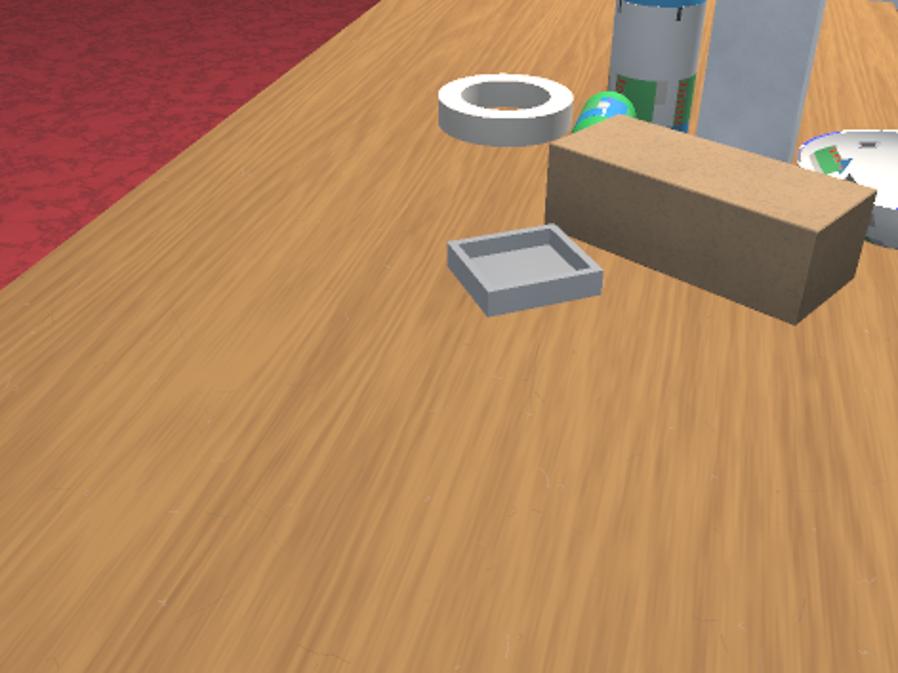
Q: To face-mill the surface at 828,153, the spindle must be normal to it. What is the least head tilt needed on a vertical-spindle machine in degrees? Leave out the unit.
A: 55
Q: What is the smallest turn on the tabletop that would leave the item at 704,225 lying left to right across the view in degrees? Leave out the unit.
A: 44
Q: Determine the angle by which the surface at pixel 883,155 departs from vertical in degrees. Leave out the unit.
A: 39
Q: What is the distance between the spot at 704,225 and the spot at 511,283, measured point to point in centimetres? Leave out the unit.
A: 11.9
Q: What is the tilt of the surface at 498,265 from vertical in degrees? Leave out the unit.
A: 90
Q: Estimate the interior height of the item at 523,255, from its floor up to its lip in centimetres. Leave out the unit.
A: 1.2
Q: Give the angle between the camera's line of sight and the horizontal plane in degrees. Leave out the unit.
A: 33
